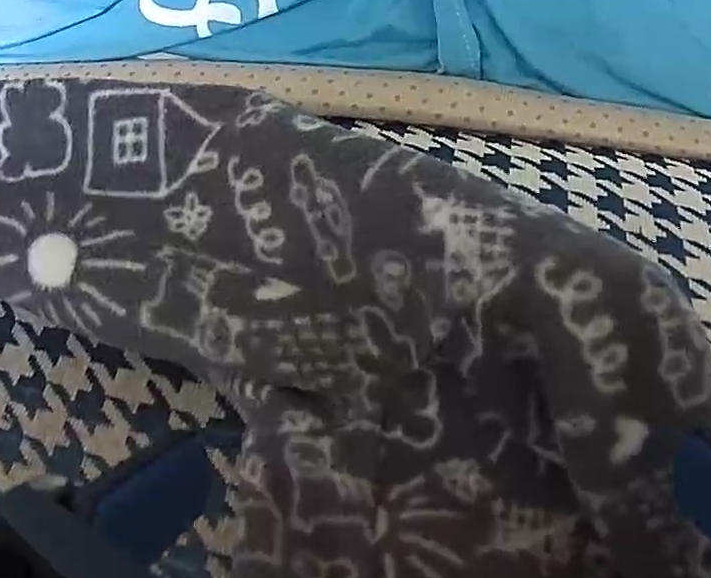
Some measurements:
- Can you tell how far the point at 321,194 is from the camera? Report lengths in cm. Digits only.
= 19.9
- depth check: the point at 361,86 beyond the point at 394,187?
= yes
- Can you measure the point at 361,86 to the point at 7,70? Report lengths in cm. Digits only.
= 20.2
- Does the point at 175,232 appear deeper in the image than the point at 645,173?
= no
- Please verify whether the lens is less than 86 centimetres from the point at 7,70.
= yes
